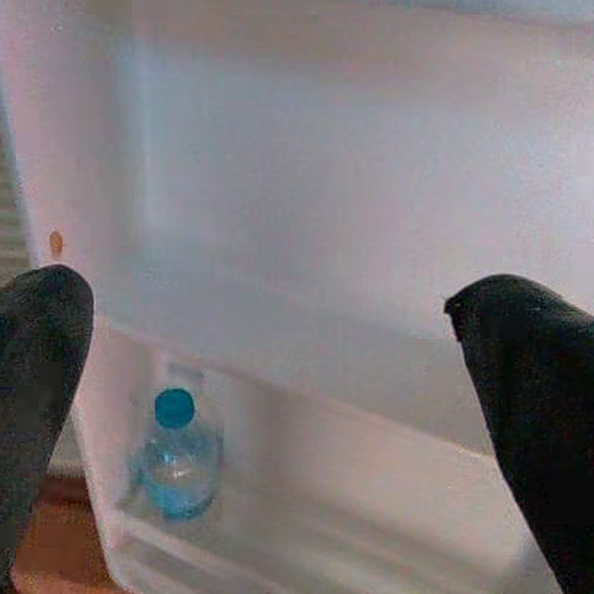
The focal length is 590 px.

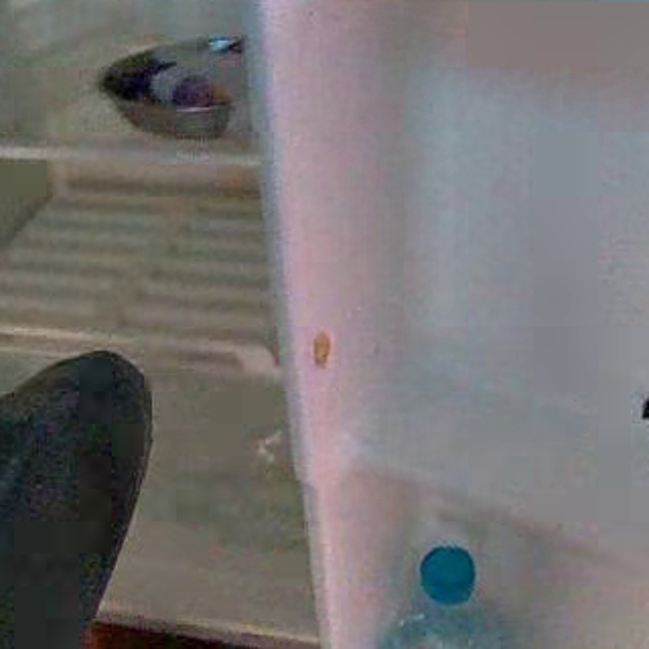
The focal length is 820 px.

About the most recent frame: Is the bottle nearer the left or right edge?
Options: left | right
right

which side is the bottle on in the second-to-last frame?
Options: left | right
left

